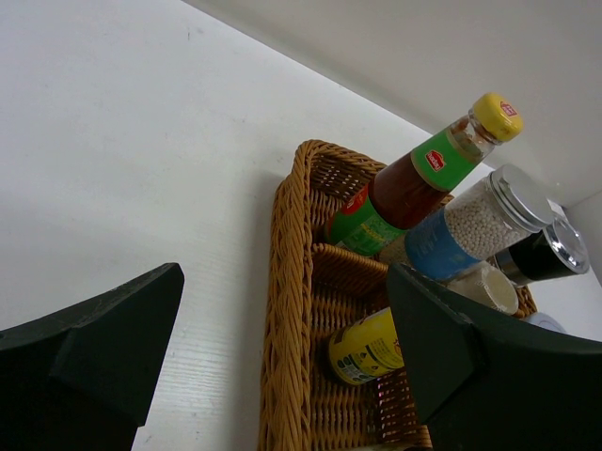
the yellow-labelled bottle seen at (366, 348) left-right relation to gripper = right
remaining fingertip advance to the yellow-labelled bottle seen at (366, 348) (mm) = 14
